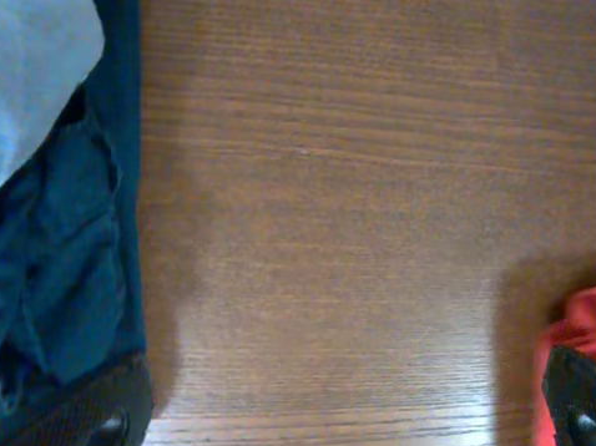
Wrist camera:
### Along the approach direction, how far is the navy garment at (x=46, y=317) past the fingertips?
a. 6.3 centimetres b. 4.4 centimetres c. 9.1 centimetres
a

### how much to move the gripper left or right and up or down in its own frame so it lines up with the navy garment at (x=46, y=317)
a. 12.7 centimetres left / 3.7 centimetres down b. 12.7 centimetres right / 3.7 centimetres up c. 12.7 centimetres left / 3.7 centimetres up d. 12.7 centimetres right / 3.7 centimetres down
a

